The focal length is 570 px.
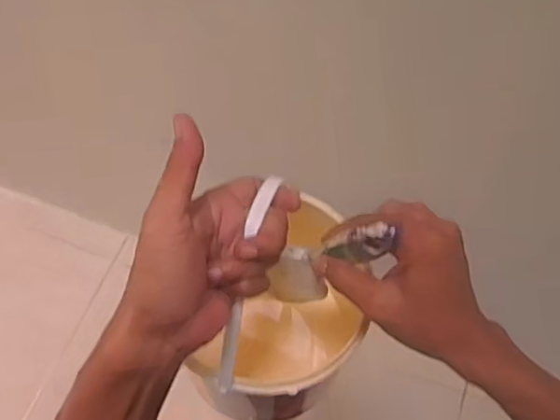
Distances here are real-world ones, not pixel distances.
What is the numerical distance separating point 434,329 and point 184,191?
0.19 meters

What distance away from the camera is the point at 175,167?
318 mm

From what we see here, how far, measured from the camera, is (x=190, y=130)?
319mm

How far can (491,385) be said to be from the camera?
0.39 meters

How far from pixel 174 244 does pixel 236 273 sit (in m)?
0.06

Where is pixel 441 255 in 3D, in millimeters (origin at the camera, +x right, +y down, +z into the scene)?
(109, 31, 389)

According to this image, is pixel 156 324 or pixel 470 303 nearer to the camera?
pixel 156 324

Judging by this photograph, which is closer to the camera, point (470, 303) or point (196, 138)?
point (196, 138)

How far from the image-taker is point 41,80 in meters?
1.75

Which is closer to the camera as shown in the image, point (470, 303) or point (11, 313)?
point (470, 303)

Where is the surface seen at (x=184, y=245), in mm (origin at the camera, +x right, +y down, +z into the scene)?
(-53, 20, 320)

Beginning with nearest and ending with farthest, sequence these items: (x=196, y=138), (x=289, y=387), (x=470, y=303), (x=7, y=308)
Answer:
(x=196, y=138)
(x=470, y=303)
(x=289, y=387)
(x=7, y=308)

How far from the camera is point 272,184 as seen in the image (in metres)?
0.40

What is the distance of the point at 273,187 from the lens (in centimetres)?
40.0

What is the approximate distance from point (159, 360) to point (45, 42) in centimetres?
159.0

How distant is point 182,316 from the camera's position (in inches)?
13.14

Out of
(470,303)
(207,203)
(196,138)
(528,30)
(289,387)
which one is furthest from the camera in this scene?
(528,30)

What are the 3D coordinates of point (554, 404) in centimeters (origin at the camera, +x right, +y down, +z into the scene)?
(18.2, 12.9, 38.0)

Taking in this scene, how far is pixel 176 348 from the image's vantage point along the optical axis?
344 mm

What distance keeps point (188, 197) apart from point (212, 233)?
48mm

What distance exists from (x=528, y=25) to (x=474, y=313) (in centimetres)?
39.6

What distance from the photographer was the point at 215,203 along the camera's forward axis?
1.201ft

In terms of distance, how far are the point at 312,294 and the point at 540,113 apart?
37.6cm
